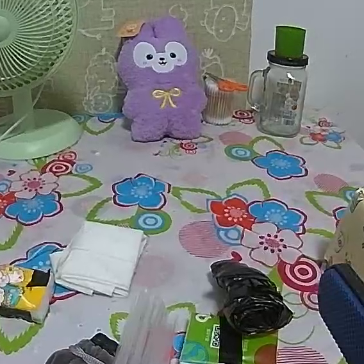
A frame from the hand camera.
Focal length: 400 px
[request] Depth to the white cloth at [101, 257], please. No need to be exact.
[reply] 37 cm.
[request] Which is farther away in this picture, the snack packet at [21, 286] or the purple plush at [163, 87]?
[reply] The purple plush.
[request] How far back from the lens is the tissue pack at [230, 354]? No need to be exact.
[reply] 26 cm.
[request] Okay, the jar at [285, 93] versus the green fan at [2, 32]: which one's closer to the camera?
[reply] The green fan.
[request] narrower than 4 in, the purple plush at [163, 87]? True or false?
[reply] False.
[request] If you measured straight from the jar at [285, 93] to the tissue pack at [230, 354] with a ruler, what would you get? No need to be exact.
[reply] 48 cm.
